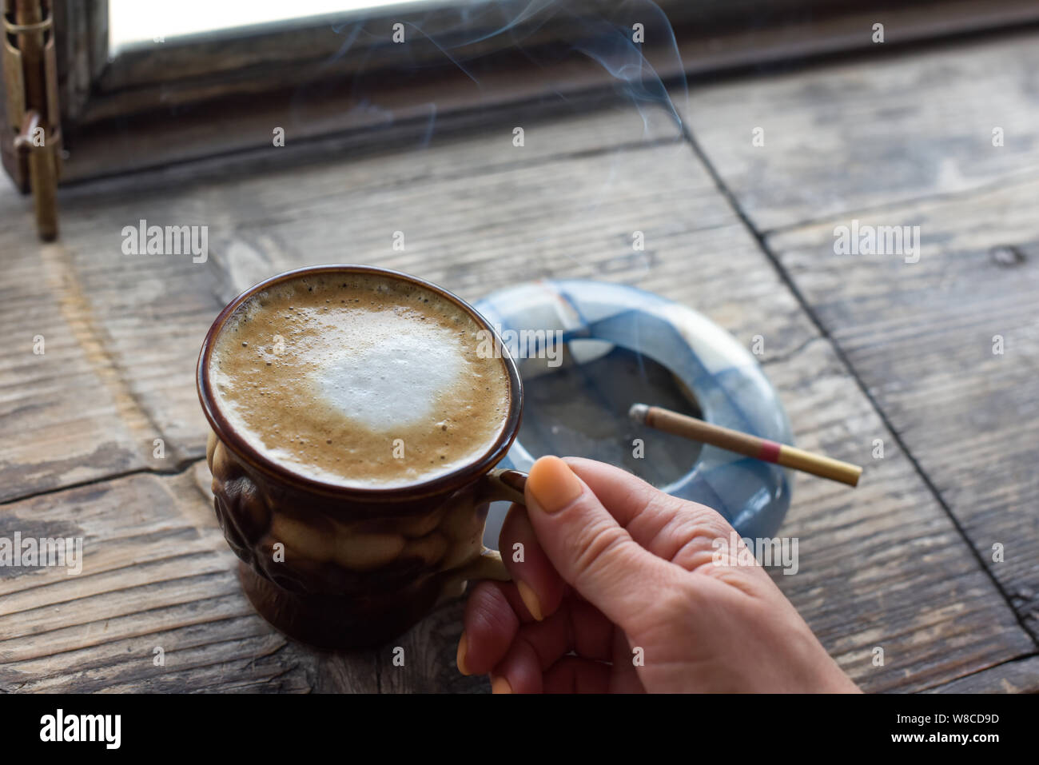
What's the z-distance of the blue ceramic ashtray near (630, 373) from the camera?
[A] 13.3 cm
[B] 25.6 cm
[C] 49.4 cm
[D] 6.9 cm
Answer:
C
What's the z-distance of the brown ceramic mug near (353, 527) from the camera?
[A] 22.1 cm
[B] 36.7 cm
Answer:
B
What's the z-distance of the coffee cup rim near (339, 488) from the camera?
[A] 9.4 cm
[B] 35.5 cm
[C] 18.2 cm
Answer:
B
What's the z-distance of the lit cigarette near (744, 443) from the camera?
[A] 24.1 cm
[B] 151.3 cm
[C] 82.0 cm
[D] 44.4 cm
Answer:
D
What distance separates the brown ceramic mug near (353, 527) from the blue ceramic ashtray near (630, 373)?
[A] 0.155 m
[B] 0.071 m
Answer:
A
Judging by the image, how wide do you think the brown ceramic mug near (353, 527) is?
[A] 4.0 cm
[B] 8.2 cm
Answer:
B
